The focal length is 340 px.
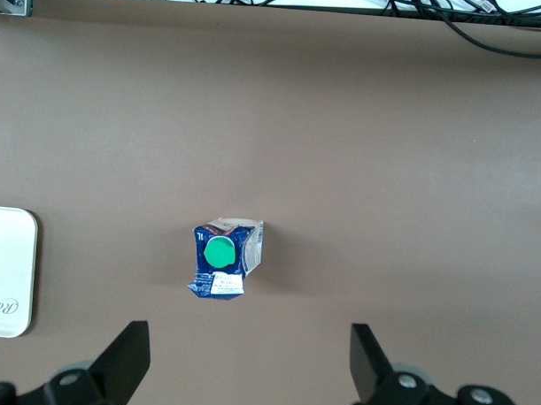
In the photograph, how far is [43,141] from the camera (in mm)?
583

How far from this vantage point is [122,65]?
22.61 inches

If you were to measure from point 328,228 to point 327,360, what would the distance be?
0.220 meters

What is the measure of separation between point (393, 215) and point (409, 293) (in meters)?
0.130

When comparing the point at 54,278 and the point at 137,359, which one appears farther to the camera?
the point at 54,278

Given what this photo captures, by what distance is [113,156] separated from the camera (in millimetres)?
577

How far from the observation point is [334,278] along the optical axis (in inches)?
21.99

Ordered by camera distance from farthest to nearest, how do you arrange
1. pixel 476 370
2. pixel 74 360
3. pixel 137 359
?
1. pixel 74 360
2. pixel 476 370
3. pixel 137 359

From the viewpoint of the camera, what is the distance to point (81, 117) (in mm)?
579

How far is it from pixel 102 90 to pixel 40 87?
108mm

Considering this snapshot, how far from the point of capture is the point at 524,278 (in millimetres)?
541

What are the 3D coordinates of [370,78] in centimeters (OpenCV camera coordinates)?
(16.2, -20.1, 55.1)

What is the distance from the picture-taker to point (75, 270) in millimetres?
582

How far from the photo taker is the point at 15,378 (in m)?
0.588

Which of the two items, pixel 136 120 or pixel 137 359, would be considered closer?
pixel 137 359

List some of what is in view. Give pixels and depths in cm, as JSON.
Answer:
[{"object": "tray", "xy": [8, 271], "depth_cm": 58.0}]

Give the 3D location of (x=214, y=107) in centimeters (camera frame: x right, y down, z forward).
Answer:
(-9.1, -15.6, 56.6)

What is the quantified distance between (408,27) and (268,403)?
2.165 ft
